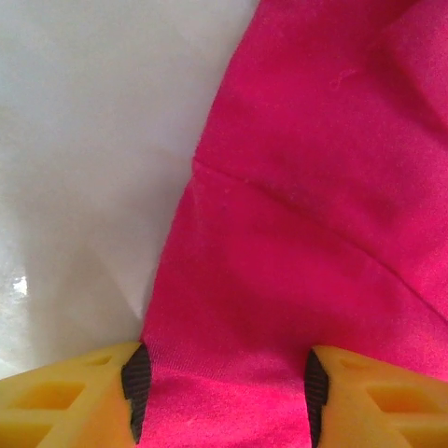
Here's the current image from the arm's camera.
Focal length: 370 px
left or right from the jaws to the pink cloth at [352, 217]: right
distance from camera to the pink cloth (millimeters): 92
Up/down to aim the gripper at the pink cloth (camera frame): up
